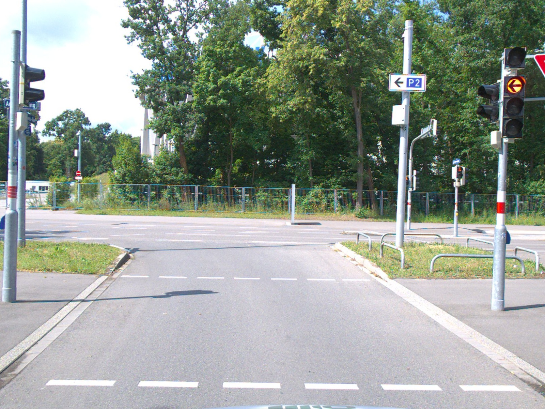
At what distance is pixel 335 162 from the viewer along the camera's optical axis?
42718 mm

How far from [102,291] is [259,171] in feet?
122

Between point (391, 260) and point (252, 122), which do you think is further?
point (252, 122)

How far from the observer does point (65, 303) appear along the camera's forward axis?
7609 mm

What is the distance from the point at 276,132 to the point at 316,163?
4.89 metres

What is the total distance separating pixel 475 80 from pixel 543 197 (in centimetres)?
1023

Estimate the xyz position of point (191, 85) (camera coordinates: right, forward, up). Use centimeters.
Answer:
(-631, 4292, 885)

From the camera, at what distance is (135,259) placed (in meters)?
12.8

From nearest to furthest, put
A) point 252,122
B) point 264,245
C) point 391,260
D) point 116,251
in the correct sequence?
1. point 391,260
2. point 116,251
3. point 264,245
4. point 252,122

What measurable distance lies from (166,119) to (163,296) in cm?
3454

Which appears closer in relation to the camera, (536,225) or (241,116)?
(536,225)

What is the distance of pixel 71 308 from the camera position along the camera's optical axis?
288 inches

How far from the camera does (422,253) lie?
13.6 metres

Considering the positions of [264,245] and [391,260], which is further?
[264,245]

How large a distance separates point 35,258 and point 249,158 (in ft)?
114

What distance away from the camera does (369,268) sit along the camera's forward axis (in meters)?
12.0

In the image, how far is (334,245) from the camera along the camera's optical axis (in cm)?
1684

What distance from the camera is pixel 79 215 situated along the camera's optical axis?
36.9m

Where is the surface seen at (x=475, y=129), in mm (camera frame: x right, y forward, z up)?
(16552, 44643, 5823)

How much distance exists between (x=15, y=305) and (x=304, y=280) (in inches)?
193

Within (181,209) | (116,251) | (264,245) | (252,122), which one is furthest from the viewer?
(252,122)

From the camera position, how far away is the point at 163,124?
41278 millimetres

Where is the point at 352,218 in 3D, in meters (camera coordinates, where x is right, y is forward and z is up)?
(5.65, 38.57, -0.97)
